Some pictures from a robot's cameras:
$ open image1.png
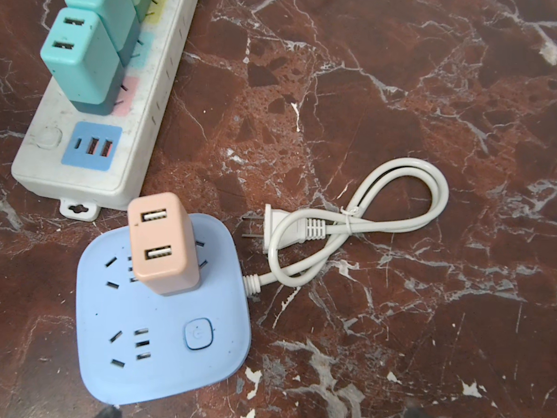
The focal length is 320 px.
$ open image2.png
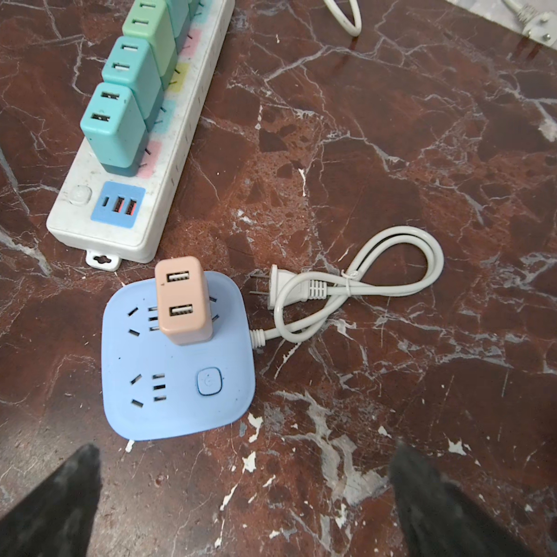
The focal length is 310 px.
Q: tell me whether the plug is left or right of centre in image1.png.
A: Left
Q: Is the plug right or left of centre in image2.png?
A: Left
